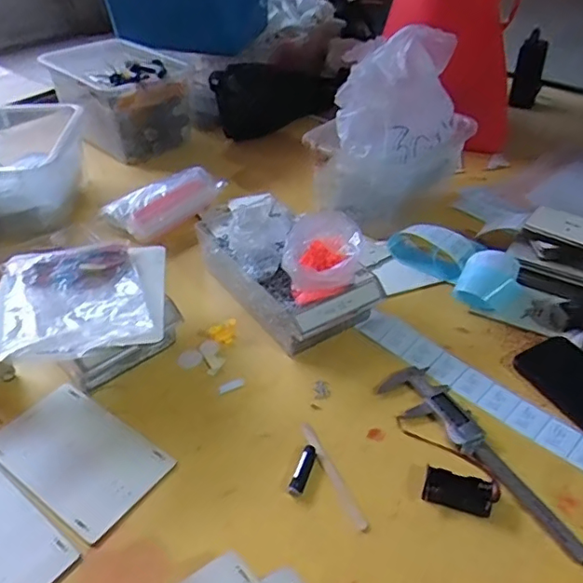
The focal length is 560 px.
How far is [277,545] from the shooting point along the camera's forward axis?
46.9 cm

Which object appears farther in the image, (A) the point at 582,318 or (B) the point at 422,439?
(A) the point at 582,318

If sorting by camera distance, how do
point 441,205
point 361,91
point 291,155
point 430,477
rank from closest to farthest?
point 430,477 → point 361,91 → point 441,205 → point 291,155

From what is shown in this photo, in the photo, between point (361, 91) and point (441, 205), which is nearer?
point (361, 91)

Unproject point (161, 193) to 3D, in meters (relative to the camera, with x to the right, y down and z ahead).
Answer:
(-0.197, -0.149, 0.855)

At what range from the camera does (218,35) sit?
113.9cm

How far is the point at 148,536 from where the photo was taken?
475 millimetres

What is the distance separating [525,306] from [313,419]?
0.316m

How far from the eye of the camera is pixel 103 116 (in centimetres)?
101.1

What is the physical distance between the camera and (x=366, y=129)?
0.801m

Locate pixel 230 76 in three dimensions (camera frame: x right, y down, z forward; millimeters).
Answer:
(-121, -427, 1121)

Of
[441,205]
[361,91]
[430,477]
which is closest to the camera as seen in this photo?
[430,477]

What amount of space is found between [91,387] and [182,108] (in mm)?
649

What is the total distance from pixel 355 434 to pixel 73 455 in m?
0.273

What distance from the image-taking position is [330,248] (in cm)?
69.7

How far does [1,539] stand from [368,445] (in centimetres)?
33.2

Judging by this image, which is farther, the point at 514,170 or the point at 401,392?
the point at 514,170

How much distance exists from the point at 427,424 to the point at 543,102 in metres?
1.246

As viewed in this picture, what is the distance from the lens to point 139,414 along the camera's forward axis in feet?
1.895

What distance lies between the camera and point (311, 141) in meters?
0.820

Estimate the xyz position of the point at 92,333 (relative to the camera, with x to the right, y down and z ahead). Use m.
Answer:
(-0.199, 0.042, 0.563)

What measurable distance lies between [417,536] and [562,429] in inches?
7.76

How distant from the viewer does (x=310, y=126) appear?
1.167 m
